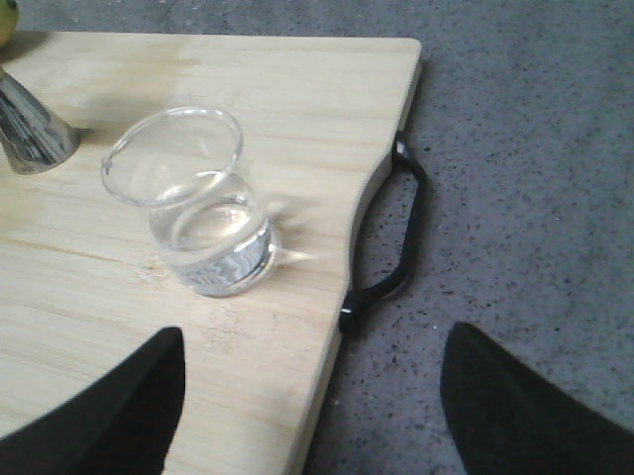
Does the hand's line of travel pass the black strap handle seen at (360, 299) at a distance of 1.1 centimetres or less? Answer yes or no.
No
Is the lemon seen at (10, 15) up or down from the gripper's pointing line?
You'd move up.
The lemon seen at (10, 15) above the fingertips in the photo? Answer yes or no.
Yes.
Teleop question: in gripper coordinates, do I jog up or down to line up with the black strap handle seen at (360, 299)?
Go down.
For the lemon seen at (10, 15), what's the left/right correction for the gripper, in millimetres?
I'd say 217 millimetres to the left.
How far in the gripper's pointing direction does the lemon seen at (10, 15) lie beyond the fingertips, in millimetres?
The lemon seen at (10, 15): 281 millimetres.
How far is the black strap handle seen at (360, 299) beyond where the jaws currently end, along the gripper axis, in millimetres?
About 66 millimetres, forward only.
